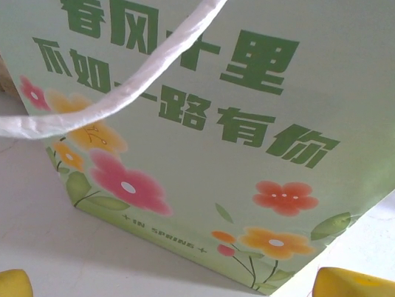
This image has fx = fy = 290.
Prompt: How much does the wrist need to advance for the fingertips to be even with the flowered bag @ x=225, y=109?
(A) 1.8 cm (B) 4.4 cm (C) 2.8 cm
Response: B

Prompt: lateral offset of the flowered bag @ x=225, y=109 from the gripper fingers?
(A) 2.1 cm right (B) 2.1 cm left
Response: A

